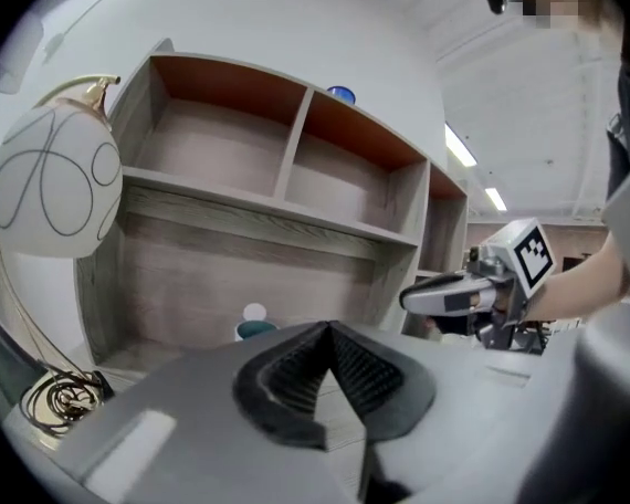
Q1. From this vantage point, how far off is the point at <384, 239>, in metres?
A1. about 0.347 metres

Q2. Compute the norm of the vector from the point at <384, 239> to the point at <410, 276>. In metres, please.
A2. about 0.105 metres

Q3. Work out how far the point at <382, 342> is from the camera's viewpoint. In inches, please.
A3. about 2.7 inches

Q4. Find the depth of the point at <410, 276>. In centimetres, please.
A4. about 33.9 centimetres

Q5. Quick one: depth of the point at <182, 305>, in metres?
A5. about 0.295 metres

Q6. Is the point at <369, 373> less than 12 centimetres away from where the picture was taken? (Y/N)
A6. Y

